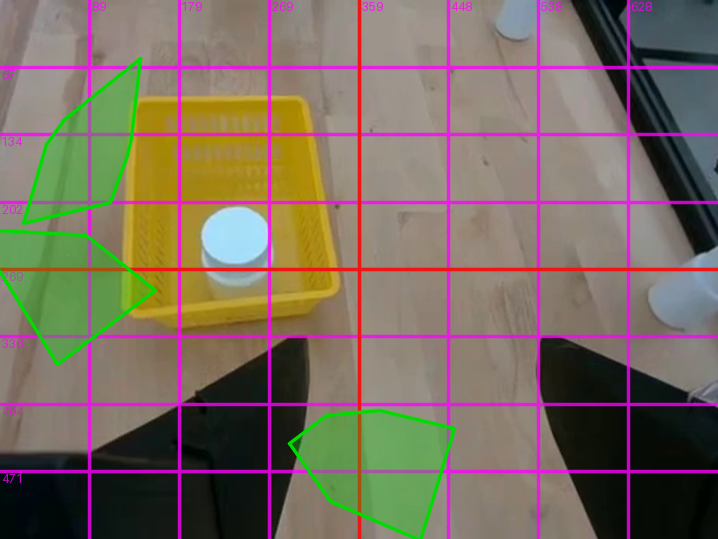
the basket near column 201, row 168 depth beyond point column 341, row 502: 0.077 m
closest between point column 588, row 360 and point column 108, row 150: Point column 588, row 360
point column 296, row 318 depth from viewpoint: 0.319 m
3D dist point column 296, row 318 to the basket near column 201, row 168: 0.130 m
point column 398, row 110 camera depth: 0.422 m
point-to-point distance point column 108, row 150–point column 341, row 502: 0.291 m
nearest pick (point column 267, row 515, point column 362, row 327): Point column 267, row 515
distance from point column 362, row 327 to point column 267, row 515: 0.245 m
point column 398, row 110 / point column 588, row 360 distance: 0.369 m
